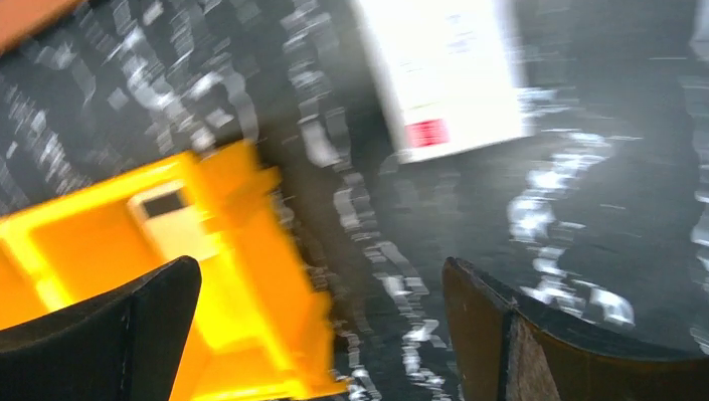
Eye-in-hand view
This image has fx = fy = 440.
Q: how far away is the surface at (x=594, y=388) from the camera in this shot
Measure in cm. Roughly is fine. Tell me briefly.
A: 6 centimetres or so.
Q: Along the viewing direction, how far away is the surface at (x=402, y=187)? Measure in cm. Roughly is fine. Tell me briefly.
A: It's roughly 25 centimetres from the lens.
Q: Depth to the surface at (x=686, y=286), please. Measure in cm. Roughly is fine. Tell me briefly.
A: 24 centimetres from the camera.
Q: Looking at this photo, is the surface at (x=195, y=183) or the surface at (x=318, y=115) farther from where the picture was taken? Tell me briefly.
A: It's the surface at (x=318, y=115).
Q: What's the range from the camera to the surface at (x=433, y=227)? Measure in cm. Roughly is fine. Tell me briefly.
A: 26 centimetres.
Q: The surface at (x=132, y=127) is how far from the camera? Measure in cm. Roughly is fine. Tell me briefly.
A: Somewhere near 27 centimetres.
